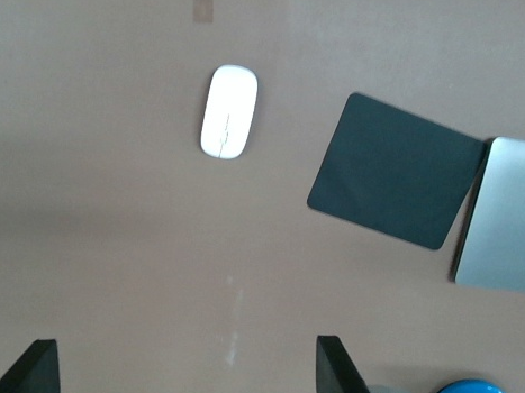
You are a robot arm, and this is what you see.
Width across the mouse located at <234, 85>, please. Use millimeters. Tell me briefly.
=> Roughly 58 millimeters.
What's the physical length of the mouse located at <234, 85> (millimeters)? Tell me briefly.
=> Somewhere around 113 millimeters.
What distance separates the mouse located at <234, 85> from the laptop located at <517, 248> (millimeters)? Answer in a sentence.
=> The distance is about 460 millimeters.
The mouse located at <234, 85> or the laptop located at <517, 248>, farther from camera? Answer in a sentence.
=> It's the laptop.
